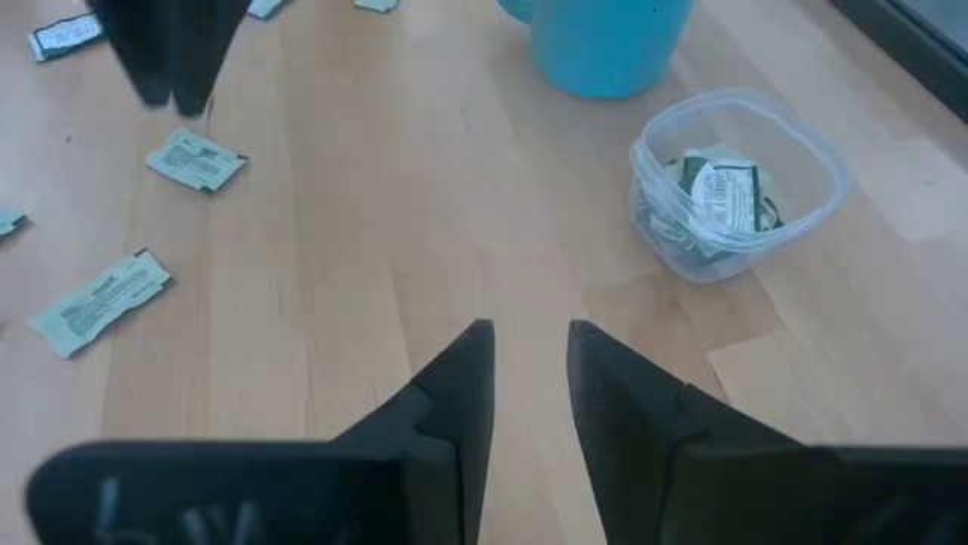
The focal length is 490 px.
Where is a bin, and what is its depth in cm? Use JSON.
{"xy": [800, 144], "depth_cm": 31.0}
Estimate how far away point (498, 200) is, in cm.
28.7
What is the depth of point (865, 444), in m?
0.21
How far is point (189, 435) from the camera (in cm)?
21.7
